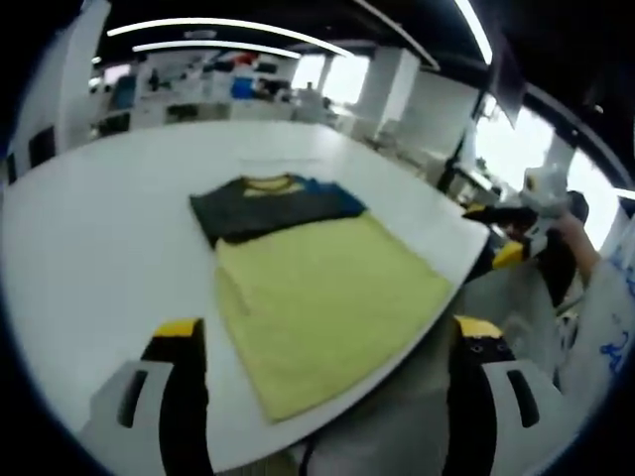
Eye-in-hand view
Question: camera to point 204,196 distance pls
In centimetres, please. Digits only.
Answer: 36.0

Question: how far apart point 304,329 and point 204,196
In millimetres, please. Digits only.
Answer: 308

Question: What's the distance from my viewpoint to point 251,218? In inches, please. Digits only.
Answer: 13.5

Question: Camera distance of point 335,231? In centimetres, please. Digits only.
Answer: 38.9

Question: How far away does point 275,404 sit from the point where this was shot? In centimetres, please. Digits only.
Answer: 14.4

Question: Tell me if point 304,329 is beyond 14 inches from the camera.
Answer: no

